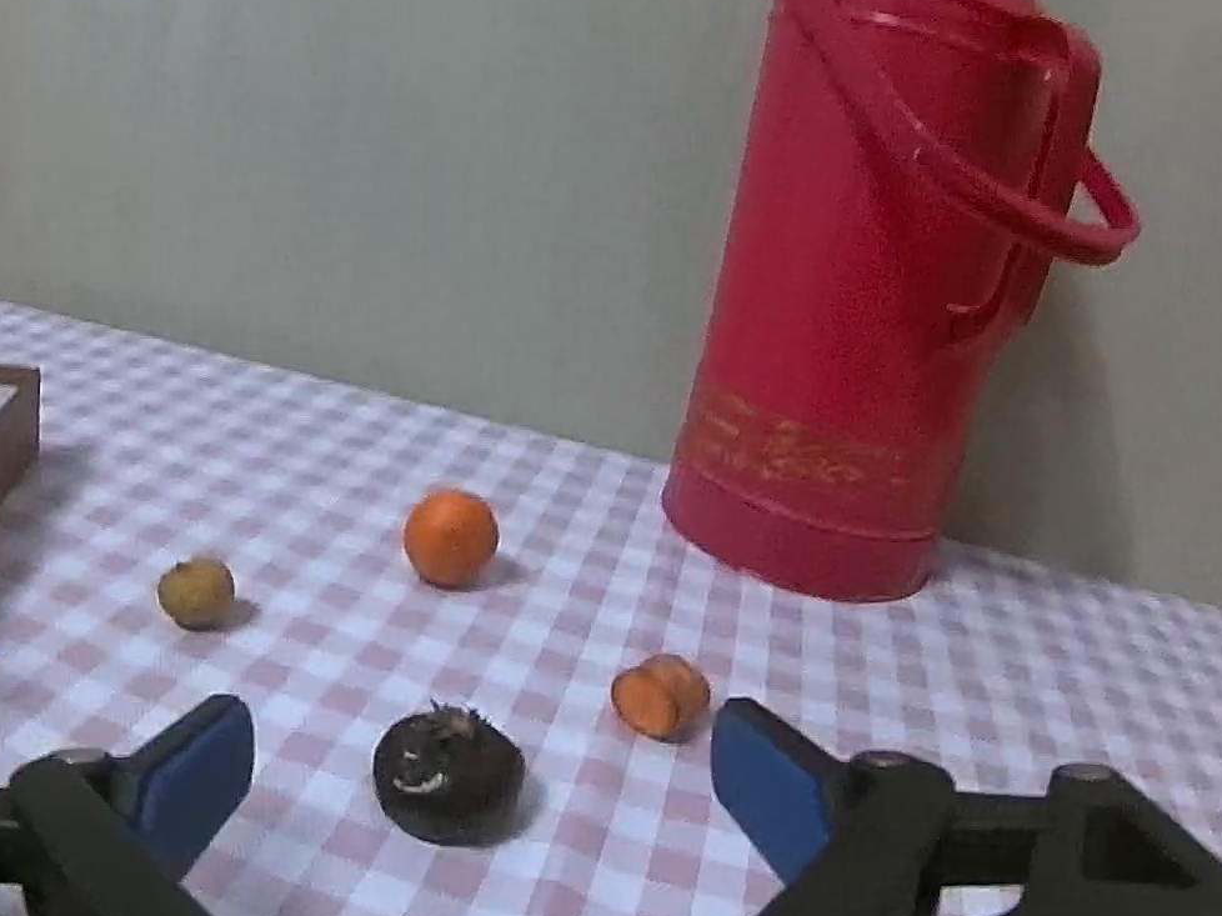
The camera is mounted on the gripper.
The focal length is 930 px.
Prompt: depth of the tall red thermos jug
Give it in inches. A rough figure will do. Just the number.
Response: 15

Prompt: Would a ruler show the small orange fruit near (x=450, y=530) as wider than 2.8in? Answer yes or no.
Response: No.

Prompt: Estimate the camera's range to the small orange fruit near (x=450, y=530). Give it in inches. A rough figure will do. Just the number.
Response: 14

